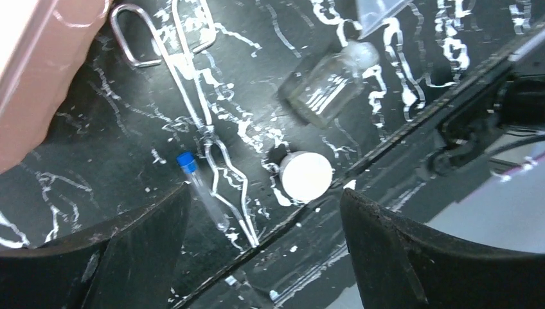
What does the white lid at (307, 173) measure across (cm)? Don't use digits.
five centimetres
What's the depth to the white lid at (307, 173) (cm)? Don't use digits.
twenty-five centimetres
